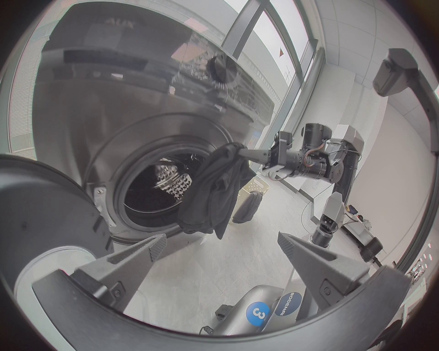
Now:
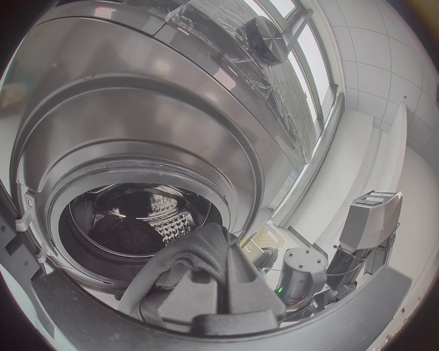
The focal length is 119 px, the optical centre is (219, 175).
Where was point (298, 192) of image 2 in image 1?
hidden
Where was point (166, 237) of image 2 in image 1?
[175, 195]
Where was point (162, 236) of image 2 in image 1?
[173, 195]
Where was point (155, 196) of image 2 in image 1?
[158, 167]
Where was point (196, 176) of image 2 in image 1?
[195, 147]
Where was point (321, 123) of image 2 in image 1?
[300, 77]
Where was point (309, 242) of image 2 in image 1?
[295, 189]
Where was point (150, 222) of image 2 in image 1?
[161, 187]
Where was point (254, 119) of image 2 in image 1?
[219, 113]
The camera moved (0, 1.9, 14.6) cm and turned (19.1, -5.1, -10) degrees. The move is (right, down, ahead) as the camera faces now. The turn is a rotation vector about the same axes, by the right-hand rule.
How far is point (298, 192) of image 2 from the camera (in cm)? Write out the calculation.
Match in image 1: hidden, so can't triangulate
Estimated depth ≈ 178.6 cm
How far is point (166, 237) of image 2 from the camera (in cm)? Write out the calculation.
Match in image 1: (175, 195)
Lens distortion: too large to triangulate
Estimated depth ≈ 42.3 cm
